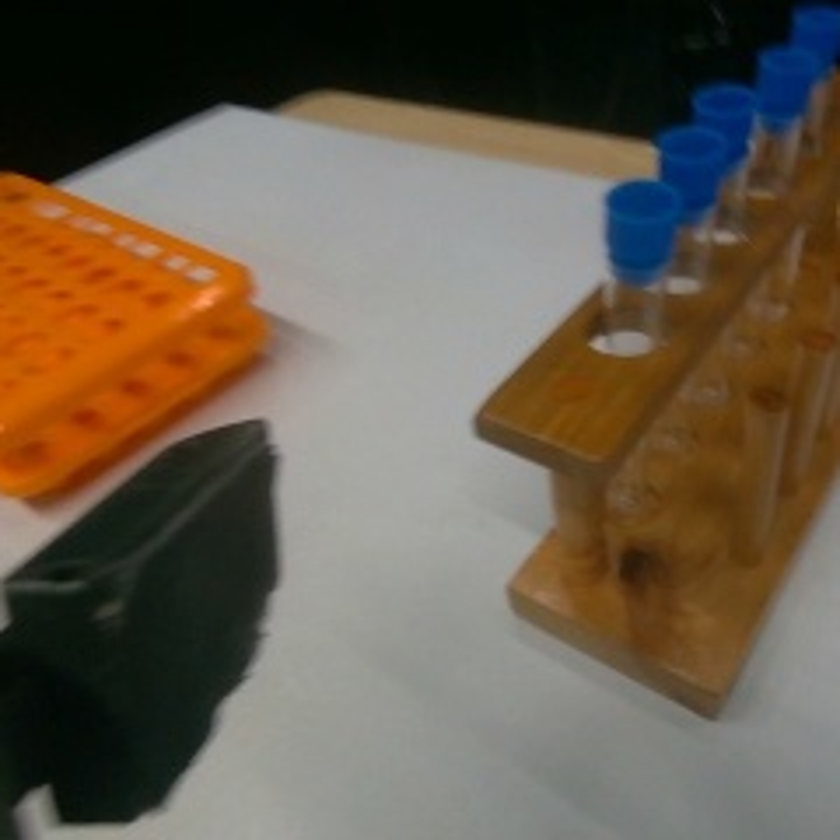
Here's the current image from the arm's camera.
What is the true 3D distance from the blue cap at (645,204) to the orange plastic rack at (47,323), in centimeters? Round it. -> about 26 cm
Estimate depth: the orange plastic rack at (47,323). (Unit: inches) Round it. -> about 12 in
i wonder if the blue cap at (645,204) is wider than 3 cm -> no
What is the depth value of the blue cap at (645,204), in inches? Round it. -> about 7 in
